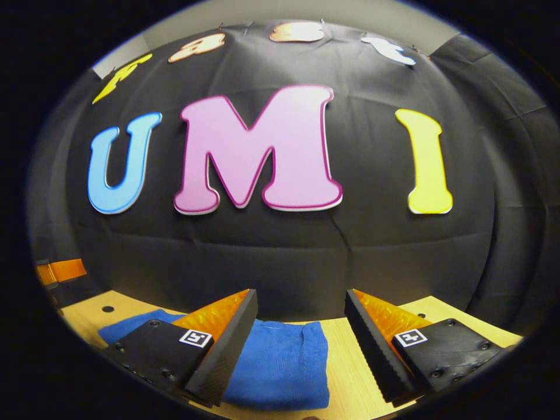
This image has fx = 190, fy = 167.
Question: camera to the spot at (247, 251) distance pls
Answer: 35.7 cm

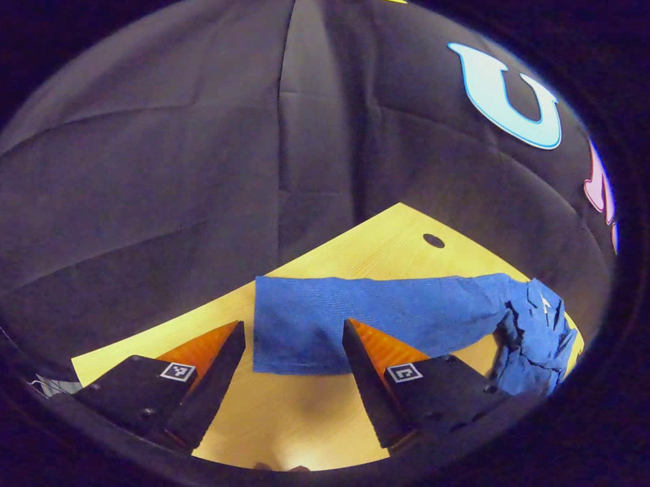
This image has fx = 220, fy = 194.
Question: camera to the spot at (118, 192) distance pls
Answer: 30.5 cm

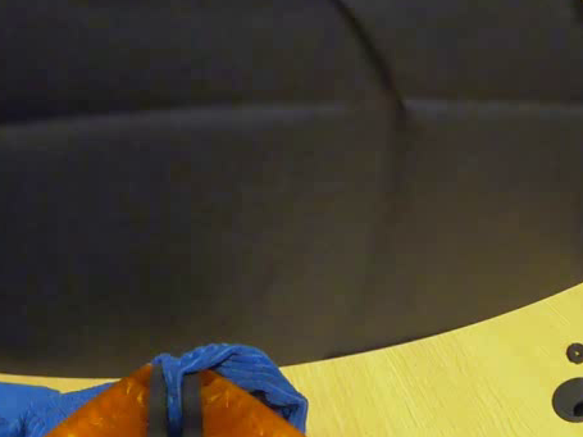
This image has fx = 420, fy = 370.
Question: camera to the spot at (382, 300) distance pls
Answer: 27.3 cm

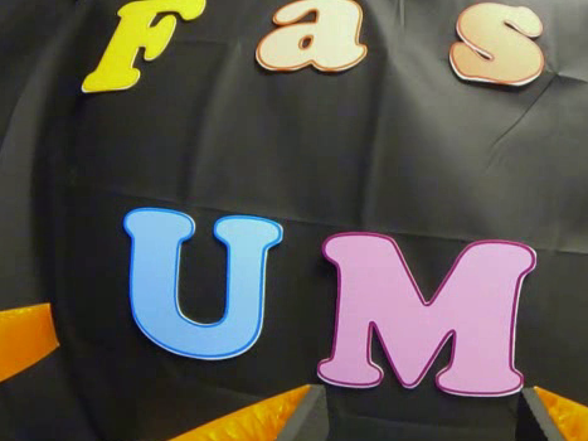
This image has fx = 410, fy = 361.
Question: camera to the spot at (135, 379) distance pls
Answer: 68.8 cm

